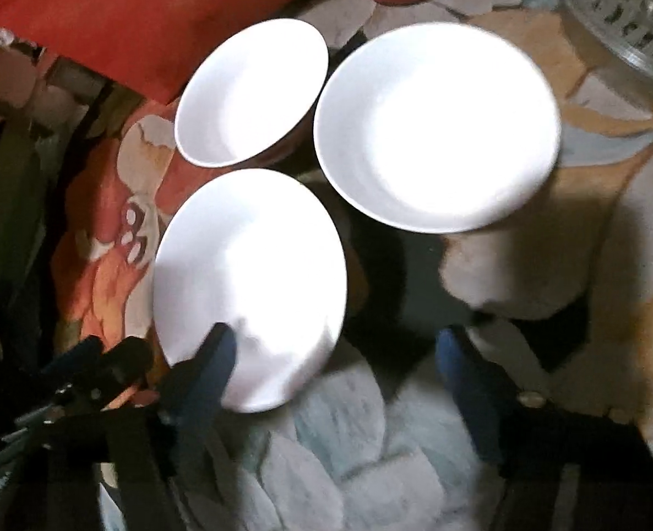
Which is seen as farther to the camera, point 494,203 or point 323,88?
point 323,88

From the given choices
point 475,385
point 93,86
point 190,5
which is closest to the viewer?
point 475,385

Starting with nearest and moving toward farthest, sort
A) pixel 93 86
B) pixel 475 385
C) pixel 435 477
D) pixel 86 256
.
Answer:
pixel 475 385 → pixel 435 477 → pixel 86 256 → pixel 93 86

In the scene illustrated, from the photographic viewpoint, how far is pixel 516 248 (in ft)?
0.487

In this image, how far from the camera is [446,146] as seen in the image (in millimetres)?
157

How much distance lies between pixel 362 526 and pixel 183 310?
0.164m

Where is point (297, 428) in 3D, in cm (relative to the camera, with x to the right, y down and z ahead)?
(-1.7, 9.4, 17.9)

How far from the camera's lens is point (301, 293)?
168mm

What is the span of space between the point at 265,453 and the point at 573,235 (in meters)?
0.214

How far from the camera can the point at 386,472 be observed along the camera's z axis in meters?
0.156

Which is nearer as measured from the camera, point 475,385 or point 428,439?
point 475,385

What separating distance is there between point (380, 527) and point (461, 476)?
57mm

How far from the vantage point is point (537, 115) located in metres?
0.112

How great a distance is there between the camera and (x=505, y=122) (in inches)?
5.19

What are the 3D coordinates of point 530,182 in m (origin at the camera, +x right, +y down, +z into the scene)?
(0.078, -0.031, 0.110)

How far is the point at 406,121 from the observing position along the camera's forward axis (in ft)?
0.537

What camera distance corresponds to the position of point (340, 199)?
0.189m

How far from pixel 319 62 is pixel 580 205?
0.157 m

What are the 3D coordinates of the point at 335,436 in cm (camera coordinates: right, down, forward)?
(0.4, 9.5, 17.0)

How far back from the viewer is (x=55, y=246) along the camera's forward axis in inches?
13.06

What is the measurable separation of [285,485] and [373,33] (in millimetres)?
308

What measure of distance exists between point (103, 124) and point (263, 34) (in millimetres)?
285

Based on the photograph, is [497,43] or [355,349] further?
[355,349]
